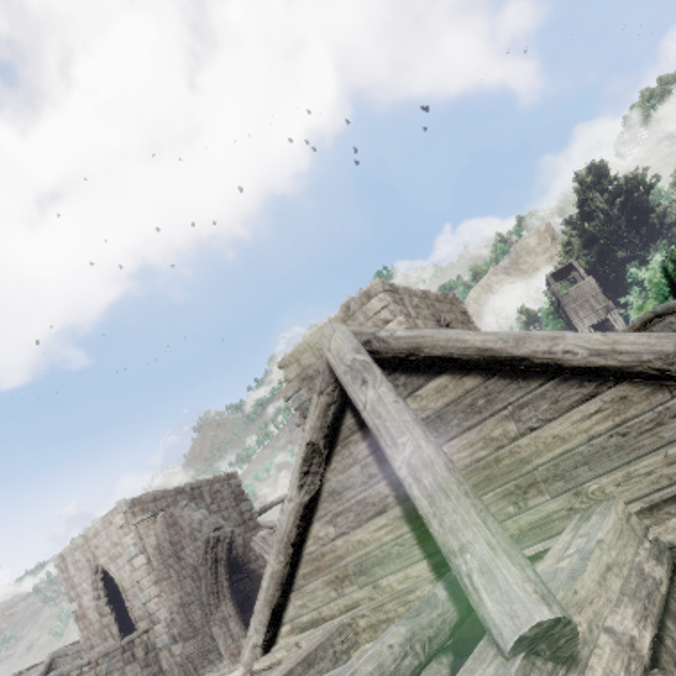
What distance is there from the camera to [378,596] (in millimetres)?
7206

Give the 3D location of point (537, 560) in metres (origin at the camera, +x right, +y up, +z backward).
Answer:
(2.20, -2.48, -6.07)

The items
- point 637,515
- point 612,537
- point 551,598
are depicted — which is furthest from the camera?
point 637,515

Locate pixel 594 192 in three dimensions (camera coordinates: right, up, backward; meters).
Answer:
(24.07, 13.33, -54.62)

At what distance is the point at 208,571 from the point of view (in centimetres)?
1900

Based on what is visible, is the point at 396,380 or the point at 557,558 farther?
the point at 396,380

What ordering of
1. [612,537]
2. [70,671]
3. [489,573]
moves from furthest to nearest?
[70,671], [612,537], [489,573]

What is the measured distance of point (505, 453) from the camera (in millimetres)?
6152

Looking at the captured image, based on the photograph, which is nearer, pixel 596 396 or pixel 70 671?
pixel 596 396

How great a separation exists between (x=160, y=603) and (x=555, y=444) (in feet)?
61.0

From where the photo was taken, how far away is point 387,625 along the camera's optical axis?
274 inches

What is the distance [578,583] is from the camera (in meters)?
3.78

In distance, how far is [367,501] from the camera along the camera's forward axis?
7.25m

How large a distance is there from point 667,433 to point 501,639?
3222 millimetres

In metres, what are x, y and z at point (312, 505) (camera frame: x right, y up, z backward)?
(-0.35, -2.33, -7.68)

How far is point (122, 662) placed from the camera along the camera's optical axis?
1888cm

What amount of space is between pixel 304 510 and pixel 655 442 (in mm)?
4413

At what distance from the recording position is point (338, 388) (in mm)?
7219

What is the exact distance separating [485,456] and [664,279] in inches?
1193

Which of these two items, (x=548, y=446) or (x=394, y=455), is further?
(x=548, y=446)

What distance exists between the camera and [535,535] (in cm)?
597

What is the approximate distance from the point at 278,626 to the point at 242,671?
865mm

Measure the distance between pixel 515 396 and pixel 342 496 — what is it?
9.08ft
